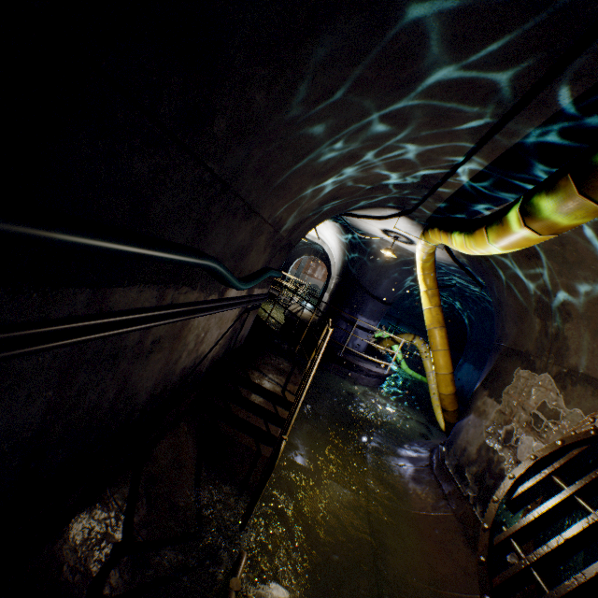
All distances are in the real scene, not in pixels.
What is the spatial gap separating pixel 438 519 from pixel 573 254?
13.8ft

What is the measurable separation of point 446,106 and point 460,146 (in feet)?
2.57

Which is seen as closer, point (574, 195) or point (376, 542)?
point (574, 195)

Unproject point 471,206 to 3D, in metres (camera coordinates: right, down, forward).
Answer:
(2.45, -1.32, 4.25)

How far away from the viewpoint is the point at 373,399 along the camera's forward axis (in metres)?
8.84

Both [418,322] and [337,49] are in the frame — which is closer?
[337,49]

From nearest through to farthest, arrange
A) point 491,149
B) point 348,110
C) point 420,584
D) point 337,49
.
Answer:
point 337,49 → point 348,110 → point 491,149 → point 420,584

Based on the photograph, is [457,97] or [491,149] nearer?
[457,97]

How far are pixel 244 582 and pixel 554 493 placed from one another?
3428mm

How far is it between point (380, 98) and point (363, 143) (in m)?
0.71

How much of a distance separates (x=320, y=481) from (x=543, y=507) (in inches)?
114

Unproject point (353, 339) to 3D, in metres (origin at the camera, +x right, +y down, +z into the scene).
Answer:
(2.02, 1.50, 11.05)

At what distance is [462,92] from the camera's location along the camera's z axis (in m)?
2.40

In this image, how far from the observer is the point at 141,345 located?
241 centimetres

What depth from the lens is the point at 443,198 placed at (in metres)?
4.44

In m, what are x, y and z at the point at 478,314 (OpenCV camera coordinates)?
(7.72, 0.66, 12.84)

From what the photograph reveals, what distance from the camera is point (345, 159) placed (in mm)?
3330

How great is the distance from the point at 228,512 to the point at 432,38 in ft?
14.8

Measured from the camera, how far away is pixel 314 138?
8.50ft

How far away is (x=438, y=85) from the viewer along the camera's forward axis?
2.31 m

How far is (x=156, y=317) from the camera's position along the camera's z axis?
2.41 meters

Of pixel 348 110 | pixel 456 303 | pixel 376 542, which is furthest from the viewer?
pixel 456 303

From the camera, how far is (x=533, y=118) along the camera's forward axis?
233 centimetres
